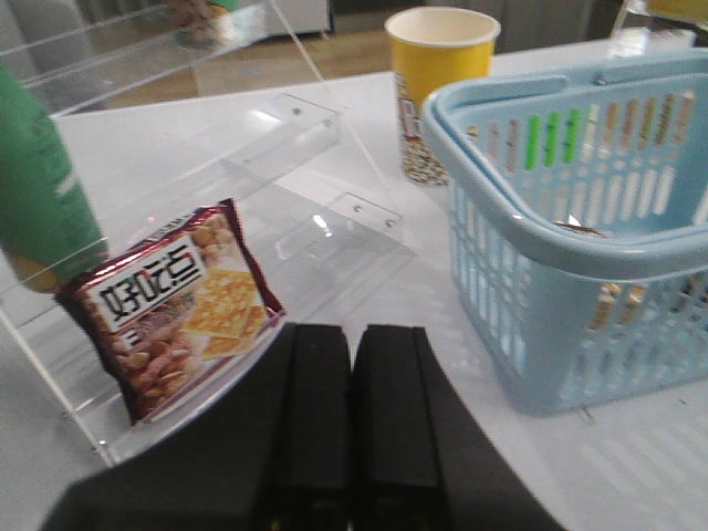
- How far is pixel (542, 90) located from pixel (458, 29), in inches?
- 8.3 in.
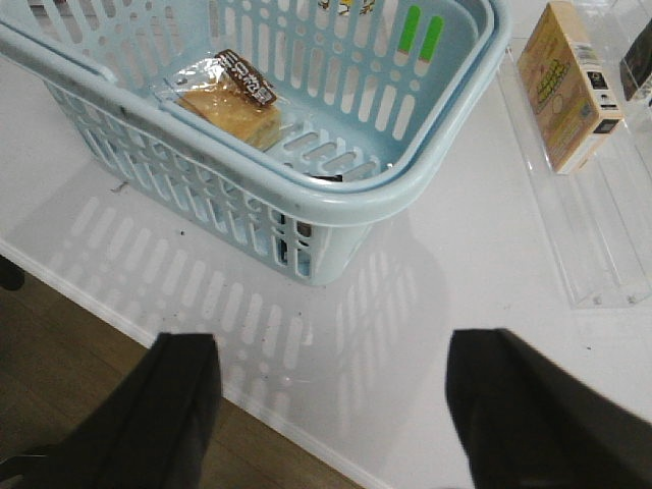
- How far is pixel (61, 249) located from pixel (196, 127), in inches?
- 9.0 in.
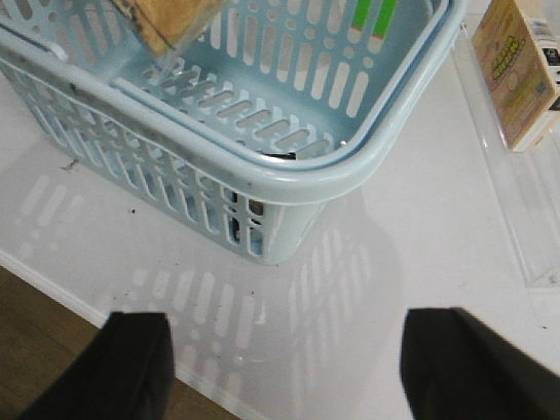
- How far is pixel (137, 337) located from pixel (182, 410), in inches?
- 40.4 in.
